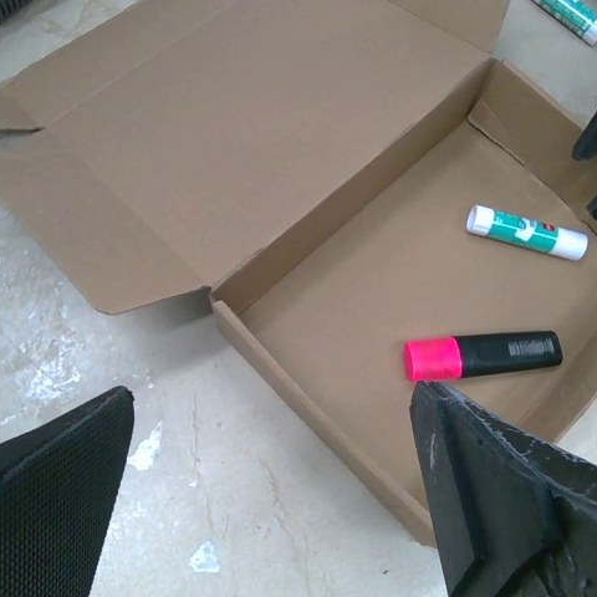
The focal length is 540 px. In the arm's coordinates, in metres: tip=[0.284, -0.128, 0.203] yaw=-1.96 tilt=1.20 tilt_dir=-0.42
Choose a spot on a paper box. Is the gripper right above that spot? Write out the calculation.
Paper box: at (263, 156)
Going straight down, the gripper lands at: (265, 451)
Error right in the picture ≈ -0.007 m
Error up in the picture ≈ 0.173 m
Picture right, in the arm's axes = (cos(yaw), sin(yaw)) = (cos(-1.96), sin(-1.96)) = (-0.379, -0.925)
Picture up, in the arm's axes = (-sin(yaw), cos(yaw)) = (0.925, -0.379)
Move = error right * picture right + error up * picture up = -0.007 * (-0.379, -0.925) + 0.173 * (0.925, -0.379) = (0.163, -0.059) m
New position = tip + move = (0.284, -0.128) + (0.163, -0.059) = (0.447, -0.187) m
Length of the move = sqrt(0.163^2 + (-0.059)^2) = 0.173 m
Lined up (within 0.02 m)? 0.173 >= 0.02, so no
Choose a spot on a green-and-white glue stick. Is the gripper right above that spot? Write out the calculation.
Green-and-white glue stick: at (504, 226)
Going straight down, the gripper lands at: (265, 451)
Error right in the picture ≈ 0.160 m
Error up in the picture ≈ 0.149 m
Picture right, in the arm's axes = (cos(yaw), sin(yaw)) = (cos(-1.96), sin(-1.96)) = (-0.379, -0.925)
Picture up, in the arm's axes = (-sin(yaw), cos(yaw)) = (0.925, -0.379)
Move = error right * picture right + error up * picture up = 0.160 * (-0.379, -0.925) + 0.149 * (0.925, -0.379) = (0.077, -0.204) m
New position = tip + move = (0.284, -0.128) + (0.077, -0.204) = (0.361, -0.332) m
Length of the move = sqrt(0.077^2 + (-0.204)^2) = 0.218 m
Lined up (within 0.02 m)? 0.218 >= 0.02, so no
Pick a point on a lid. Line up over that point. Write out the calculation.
Lid: at (214, 106)
Going straight down, the gripper lands at: (265, 451)
Error right in the picture ≈ -0.041 m
Error up in the picture ≈ 0.218 m
Picture right, in the arm's axes = (cos(yaw), sin(yaw)) = (cos(-1.96), sin(-1.96)) = (-0.379, -0.925)
Picture up, in the arm's axes = (-sin(yaw), cos(yaw)) = (0.925, -0.379)
Move = error right * picture right + error up * picture up = -0.041 * (-0.379, -0.925) + 0.218 * (0.925, -0.379) = (0.217, -0.045) m
New position = tip + move = (0.284, -0.128) + (0.217, -0.045) = (0.501, -0.173) m
Length of the move = sqrt(0.217^2 + (-0.045)^2) = 0.222 m
Already lined up (within 0.02 m)? 0.222 >= 0.02, so no
